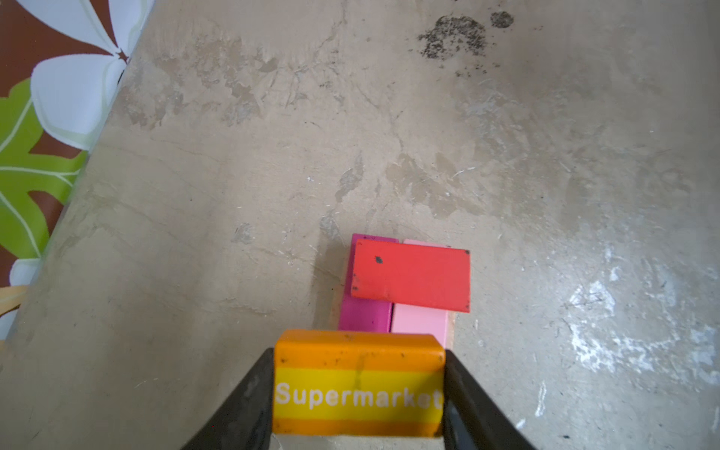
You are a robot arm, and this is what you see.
- If the robot picked up the orange block seen at x=356, y=383 and carried it over to the red block seen at x=421, y=275, would it move up or down in the image?
= up
- To get to the pink block seen at x=366, y=314, which way along the depth axis does the orange block seen at x=356, y=383 move, closer to the camera or farther from it?
= farther
- Destination is the orange block seen at x=356, y=383. Moving the red block seen at x=421, y=275 there: closer to the camera or farther from the camera?
= closer
